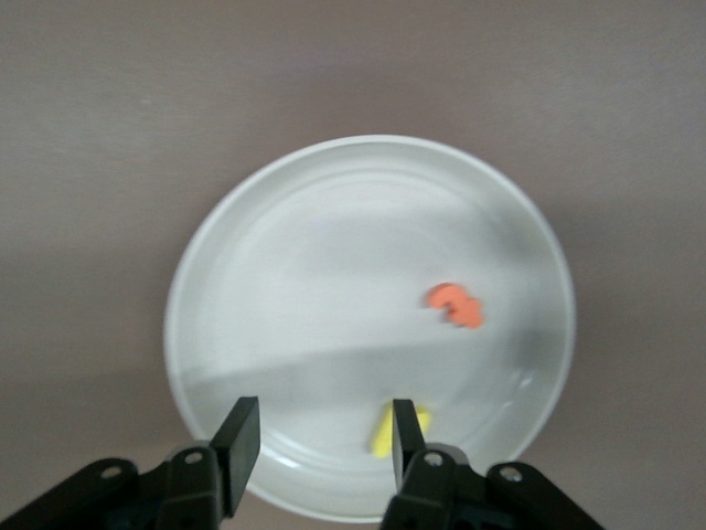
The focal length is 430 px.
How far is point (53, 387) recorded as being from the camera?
0.23m

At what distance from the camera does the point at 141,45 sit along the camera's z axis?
7.76 inches

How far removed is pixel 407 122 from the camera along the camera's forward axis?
0.21 meters

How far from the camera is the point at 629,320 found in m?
0.25

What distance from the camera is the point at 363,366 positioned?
232 millimetres

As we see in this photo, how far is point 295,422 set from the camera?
0.768ft

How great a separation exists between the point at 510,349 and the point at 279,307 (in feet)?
0.41

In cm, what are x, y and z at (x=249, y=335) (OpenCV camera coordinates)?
(-5.5, 3.5, 22.1)

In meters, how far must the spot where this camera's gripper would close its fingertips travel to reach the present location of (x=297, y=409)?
0.07

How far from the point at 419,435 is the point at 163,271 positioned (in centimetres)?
15.5

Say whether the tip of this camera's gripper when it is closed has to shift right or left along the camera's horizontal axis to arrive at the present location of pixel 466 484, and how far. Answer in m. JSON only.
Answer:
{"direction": "right", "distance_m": 0.039}

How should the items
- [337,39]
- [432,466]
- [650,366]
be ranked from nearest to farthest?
[432,466] → [337,39] → [650,366]

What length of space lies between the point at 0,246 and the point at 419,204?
0.685 ft

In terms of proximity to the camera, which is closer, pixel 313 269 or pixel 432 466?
pixel 432 466

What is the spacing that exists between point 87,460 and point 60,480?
19mm

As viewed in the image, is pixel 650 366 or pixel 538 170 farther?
pixel 650 366

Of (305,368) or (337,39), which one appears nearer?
(337,39)

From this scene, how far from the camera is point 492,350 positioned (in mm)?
234

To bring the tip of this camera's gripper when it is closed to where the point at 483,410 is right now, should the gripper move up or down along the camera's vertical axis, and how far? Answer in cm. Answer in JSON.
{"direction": "down", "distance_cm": 2.0}

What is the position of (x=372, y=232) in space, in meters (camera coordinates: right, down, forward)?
(0.008, -0.017, 0.218)

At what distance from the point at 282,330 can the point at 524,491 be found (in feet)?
0.48

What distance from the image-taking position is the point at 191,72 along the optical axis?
0.20m

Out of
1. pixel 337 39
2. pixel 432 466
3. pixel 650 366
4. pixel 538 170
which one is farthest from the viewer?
pixel 650 366

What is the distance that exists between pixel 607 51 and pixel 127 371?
0.30m

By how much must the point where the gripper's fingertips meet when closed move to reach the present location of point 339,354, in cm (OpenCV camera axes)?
(0.2, -1.2, 6.6)

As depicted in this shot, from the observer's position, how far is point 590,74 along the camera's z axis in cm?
21.7

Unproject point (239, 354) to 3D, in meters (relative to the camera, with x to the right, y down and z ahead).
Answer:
(-0.060, 0.046, 0.221)
